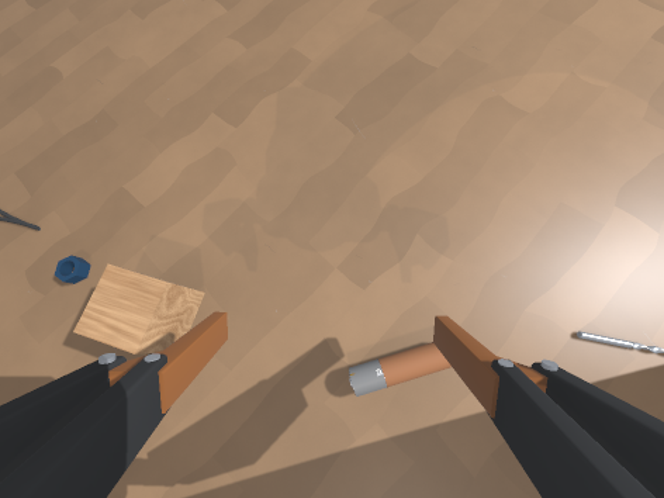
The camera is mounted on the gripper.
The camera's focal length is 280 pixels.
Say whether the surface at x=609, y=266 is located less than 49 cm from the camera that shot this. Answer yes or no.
Yes
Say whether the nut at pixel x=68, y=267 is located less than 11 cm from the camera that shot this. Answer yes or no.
No
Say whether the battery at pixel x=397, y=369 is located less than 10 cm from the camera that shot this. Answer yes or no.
No
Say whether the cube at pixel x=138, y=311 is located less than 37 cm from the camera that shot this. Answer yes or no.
Yes
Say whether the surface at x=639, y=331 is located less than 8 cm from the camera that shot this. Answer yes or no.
No
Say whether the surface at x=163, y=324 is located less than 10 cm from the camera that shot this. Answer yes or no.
No
